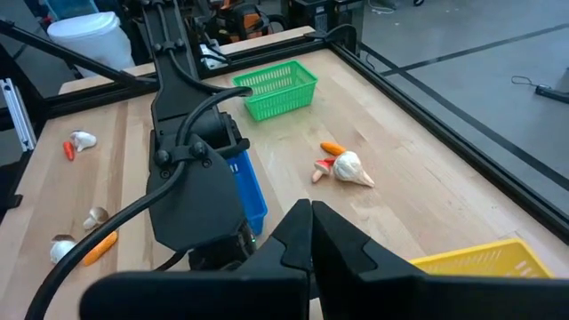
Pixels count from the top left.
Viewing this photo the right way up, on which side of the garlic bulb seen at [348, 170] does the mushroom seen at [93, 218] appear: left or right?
Left.

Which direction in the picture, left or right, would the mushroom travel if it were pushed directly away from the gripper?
Left.

